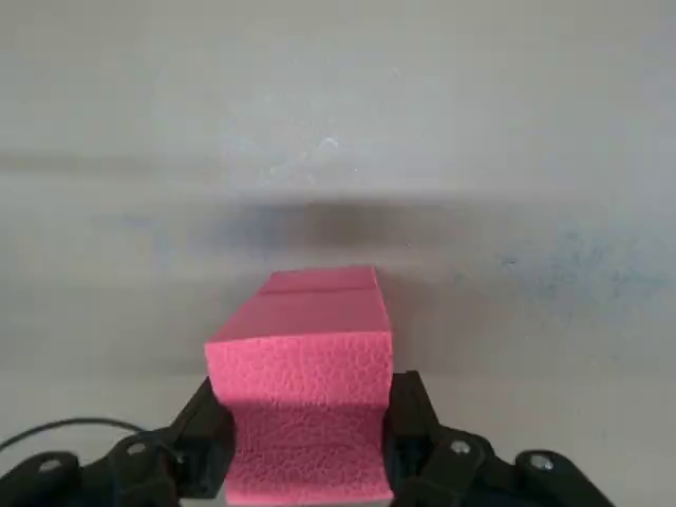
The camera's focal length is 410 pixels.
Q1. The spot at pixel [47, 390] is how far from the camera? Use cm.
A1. 26.6

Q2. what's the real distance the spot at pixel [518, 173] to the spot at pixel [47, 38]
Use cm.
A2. 27.7

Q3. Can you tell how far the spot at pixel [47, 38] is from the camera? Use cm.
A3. 22.6

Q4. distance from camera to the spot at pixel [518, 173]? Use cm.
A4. 23.8

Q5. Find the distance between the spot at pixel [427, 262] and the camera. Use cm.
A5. 24.8

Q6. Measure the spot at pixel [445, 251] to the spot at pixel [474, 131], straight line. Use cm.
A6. 7.2

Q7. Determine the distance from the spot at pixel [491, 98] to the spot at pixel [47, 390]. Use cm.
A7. 33.2

